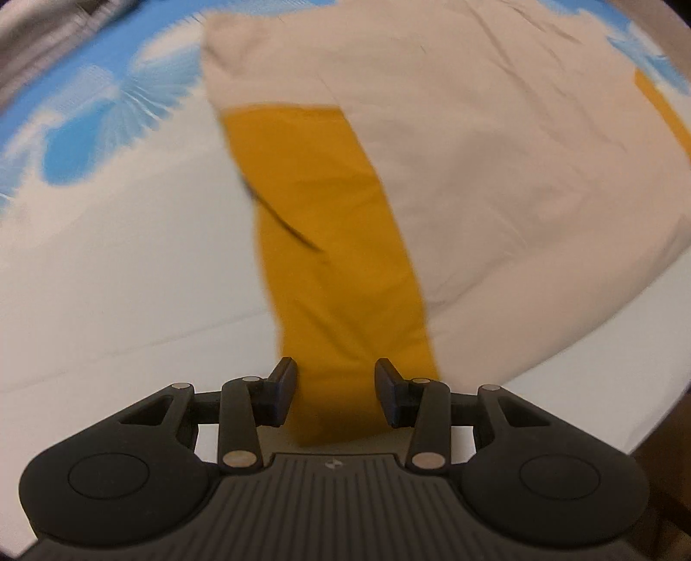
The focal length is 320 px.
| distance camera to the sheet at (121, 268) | 20.8 centimetres |
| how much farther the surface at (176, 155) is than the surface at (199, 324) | 4.5 centimetres |
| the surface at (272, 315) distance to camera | 19.2 centimetres |
